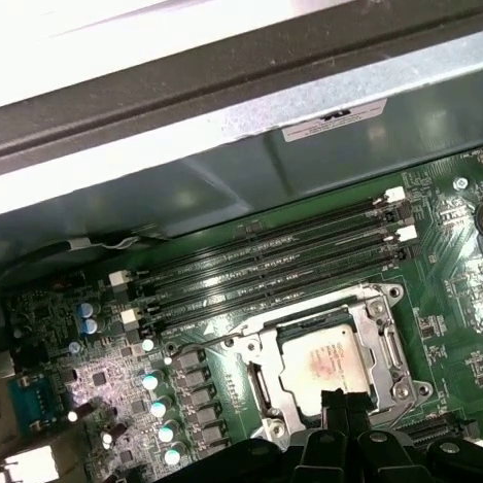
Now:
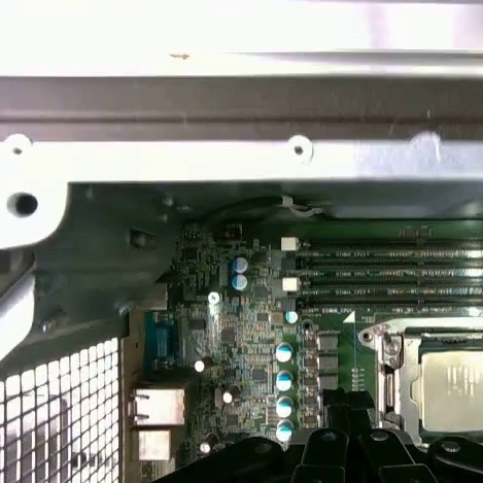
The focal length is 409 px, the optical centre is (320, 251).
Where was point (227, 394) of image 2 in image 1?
[106, 435]
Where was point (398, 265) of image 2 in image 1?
[238, 265]
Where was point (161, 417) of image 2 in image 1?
[37, 478]
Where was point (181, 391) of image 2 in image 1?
[48, 447]
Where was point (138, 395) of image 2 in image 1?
[8, 464]
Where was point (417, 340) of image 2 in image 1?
[273, 332]
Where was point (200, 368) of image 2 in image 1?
[73, 417]
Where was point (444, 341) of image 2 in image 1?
[304, 325]
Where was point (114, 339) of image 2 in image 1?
out of view
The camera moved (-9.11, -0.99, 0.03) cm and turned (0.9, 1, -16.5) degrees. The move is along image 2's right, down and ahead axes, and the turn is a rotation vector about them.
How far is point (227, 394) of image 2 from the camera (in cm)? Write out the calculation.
Same point in image 1: (106, 435)
Lens distortion: small
Without the rotation = (106, 435) rotated by (-0.9, -1, 16.5) degrees = (50, 374)
Disparity in x = 50 - 227 = -177 px
Pixels from centre = 50 - 320 = -270 px
Depth = (focal length * move right - pixels from centre * move ahead) / disparity = (409 * (-9.11) - (-270) * 0.03) / (-177) = (-3725.99 - (-8.1)) / (-177) = -3717.89 / (-177) = 21.0 cm
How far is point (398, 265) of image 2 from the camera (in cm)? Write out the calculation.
Same point in image 1: (238, 265)
Lens distortion: small
Without the rotation = (238, 265) rotated by (-0.9, -1, 16.5) degrees = (229, 246)
Disparity in x = 229 - 398 = -169 px
Pixels from centre = 229 - 320 = -91 px
Depth = (focal length * move right - pixels from centre * move ahead) / disparity = (409 * (-9.11) - (-91) * 0.03) / (-169) = (-3725.99 - (-2.73)) / (-169) = -3723.26 / (-169) = 22.0 cm
